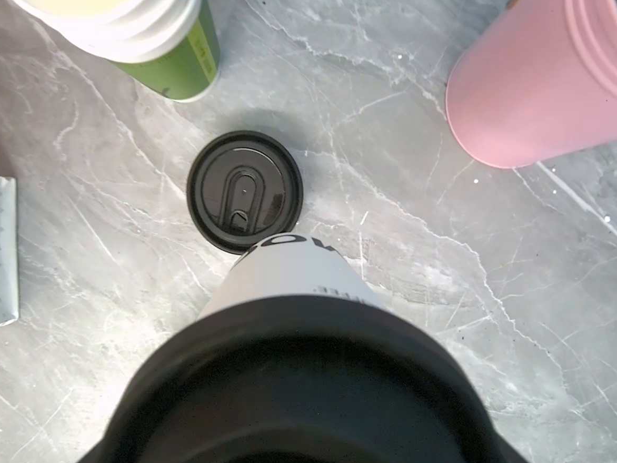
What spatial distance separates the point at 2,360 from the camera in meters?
0.30

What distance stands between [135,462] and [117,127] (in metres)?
0.29

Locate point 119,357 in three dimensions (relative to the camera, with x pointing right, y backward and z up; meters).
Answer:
(-0.161, -0.298, -0.101)

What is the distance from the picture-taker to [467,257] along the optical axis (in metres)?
0.30

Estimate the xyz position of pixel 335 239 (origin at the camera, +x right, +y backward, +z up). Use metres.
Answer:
(0.023, -0.301, -0.007)

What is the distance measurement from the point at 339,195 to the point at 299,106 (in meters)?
0.08

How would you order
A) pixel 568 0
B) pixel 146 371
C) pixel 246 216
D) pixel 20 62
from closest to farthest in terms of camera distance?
pixel 146 371 < pixel 568 0 < pixel 246 216 < pixel 20 62

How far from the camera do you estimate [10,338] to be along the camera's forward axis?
29.6 cm

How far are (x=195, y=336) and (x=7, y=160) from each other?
13.29 inches

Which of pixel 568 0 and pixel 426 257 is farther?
pixel 426 257

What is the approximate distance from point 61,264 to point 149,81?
168 millimetres

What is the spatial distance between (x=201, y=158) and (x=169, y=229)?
6.9 cm

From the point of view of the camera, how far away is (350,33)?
30.3 cm

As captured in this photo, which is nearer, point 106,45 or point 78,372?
point 106,45

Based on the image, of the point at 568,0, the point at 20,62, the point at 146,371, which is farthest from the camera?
the point at 20,62

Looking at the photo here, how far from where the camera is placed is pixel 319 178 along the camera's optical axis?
301 mm

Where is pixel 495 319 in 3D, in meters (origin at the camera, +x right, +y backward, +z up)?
(0.159, -0.304, -0.070)

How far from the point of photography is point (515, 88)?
218mm

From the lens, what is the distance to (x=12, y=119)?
296 millimetres

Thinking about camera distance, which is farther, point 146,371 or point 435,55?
point 435,55

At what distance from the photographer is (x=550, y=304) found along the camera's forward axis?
0.30 m

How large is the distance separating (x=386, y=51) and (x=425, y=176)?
103mm

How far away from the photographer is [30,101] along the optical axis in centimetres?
29.7
